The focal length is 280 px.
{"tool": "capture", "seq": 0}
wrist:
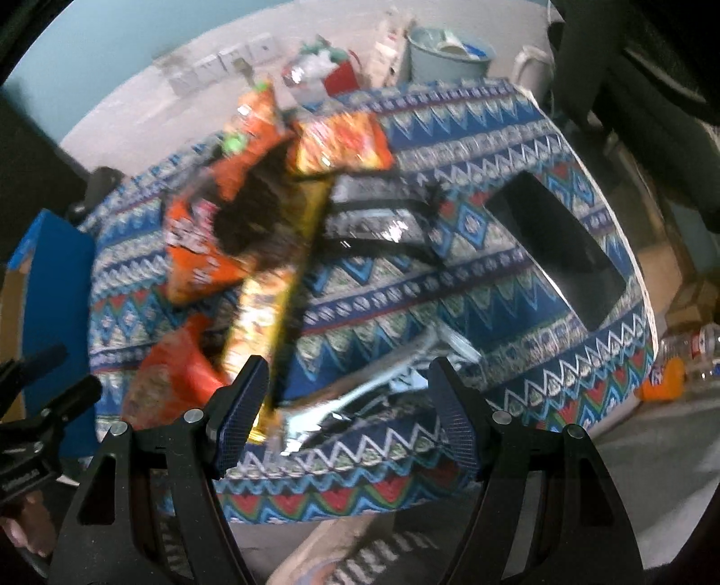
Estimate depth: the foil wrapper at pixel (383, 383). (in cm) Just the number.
17.0
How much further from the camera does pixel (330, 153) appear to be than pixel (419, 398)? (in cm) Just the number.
4.5
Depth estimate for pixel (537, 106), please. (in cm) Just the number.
22.9
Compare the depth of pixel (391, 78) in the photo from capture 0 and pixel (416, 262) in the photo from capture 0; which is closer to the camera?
pixel (416, 262) in the photo from capture 0
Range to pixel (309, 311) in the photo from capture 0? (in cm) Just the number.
22.6
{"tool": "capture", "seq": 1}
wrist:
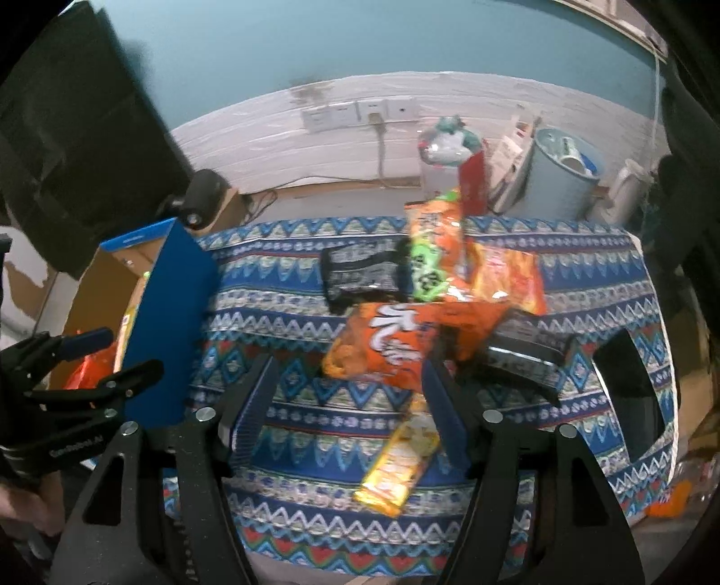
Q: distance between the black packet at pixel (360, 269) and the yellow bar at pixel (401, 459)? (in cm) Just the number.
19.2
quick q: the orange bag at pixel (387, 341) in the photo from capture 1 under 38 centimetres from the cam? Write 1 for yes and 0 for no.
1
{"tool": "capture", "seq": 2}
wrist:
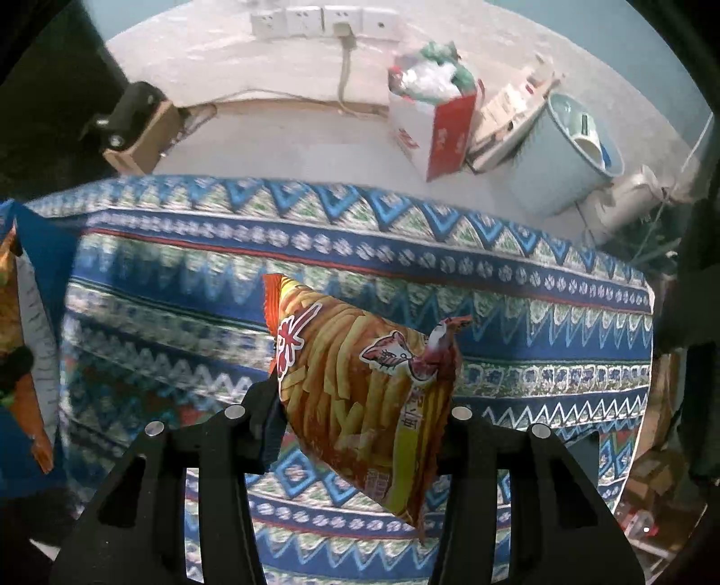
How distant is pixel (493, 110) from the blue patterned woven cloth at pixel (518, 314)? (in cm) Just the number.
56.8
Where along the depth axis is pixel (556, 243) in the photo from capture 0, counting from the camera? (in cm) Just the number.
19.6
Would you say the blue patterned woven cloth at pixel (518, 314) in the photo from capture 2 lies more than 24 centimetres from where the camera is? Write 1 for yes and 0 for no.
0
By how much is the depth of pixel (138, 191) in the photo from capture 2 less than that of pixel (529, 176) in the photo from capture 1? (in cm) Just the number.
46.6
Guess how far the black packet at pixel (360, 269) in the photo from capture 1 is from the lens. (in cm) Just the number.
29.3
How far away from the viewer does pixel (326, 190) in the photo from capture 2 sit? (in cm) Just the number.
18.4
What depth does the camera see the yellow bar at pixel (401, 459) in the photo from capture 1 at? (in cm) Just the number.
20.1
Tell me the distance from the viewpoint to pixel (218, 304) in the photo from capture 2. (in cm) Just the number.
18.6
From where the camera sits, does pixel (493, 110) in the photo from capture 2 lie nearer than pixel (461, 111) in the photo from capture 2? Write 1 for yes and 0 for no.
0
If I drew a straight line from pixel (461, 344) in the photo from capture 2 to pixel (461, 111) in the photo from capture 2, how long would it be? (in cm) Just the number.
45.5
